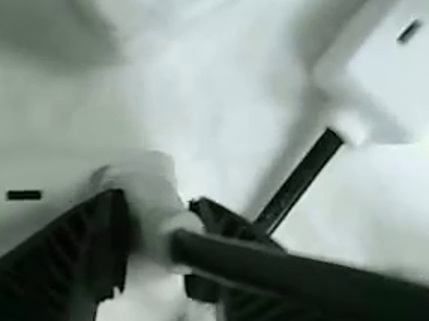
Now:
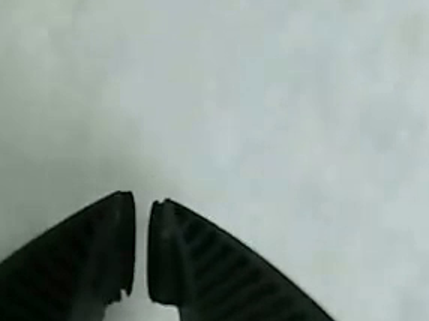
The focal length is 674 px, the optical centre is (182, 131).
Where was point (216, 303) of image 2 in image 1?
on the gripper
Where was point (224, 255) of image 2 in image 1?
on the gripper
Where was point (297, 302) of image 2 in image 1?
on the gripper
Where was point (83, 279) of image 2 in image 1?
on the gripper
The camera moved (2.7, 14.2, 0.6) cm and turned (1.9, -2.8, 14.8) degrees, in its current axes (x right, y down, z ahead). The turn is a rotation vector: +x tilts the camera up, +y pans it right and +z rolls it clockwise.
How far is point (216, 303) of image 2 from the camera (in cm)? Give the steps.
Match in image 1: it moves with the camera, so can't triangulate
Estimated depth ≈ 10.5 cm
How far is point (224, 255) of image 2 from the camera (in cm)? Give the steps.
Match in image 1: it moves with the camera, so can't triangulate
Estimated depth ≈ 11.8 cm
